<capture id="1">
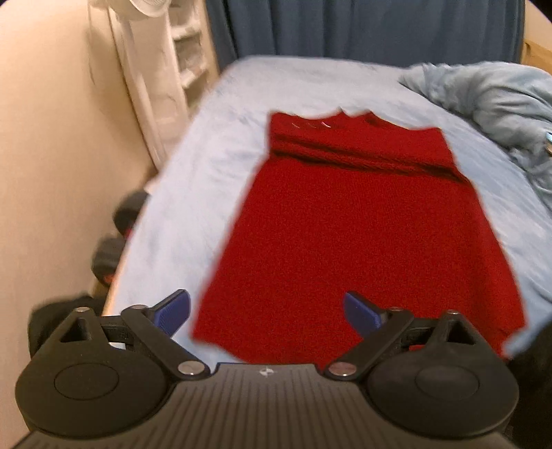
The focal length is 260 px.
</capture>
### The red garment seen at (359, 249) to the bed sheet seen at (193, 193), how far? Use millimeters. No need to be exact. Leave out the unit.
299

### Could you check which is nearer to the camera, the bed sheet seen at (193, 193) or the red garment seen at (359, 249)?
red garment

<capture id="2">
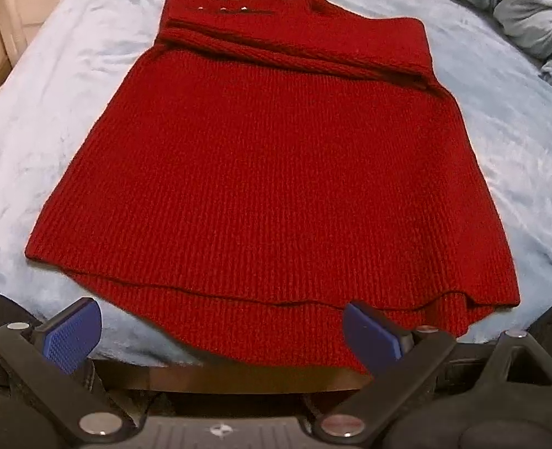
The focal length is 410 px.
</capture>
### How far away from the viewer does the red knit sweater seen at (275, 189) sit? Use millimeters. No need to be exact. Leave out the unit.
420

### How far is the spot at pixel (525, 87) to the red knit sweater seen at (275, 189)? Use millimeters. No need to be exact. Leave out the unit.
634

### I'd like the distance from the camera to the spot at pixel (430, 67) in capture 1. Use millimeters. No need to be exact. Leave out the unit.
807

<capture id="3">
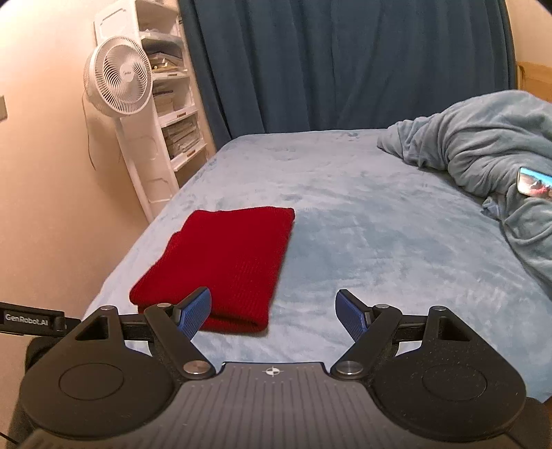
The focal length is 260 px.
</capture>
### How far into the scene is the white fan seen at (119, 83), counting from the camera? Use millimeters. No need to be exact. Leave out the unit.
710

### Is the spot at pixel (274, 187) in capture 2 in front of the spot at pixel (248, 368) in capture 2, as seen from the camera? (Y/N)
N.

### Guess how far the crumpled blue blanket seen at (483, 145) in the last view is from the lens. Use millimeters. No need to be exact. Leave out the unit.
538

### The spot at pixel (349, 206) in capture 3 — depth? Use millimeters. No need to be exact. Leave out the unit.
696

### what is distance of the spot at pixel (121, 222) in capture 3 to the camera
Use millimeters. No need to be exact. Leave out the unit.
1143

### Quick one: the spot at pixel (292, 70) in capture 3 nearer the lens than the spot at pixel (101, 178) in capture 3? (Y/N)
N.

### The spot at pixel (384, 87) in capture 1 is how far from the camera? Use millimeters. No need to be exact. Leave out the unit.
898

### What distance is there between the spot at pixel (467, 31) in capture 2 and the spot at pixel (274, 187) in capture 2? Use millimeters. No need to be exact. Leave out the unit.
711

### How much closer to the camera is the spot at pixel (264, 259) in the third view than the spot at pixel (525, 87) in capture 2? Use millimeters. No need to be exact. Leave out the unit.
193

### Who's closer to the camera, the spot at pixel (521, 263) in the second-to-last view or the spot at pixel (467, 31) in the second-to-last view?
spot at pixel (521, 263) in the second-to-last view

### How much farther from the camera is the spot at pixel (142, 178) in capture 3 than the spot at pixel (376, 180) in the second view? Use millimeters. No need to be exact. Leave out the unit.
759

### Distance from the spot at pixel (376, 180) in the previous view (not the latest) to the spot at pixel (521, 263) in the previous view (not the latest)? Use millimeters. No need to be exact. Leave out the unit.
212

